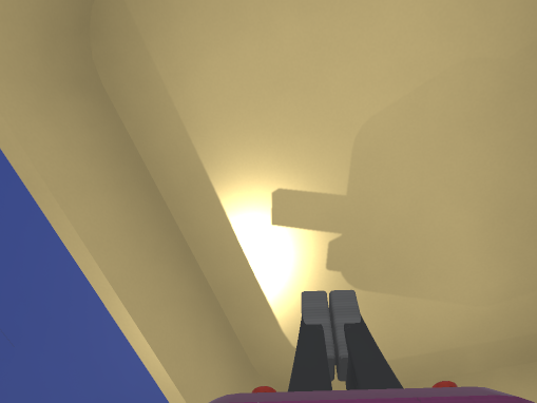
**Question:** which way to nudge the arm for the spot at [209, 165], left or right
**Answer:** Left.

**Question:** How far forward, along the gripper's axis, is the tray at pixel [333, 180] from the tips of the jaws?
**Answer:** 2.4 cm.

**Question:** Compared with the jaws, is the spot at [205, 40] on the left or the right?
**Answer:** Left.

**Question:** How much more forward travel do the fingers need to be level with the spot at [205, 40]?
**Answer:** 3.9 cm.

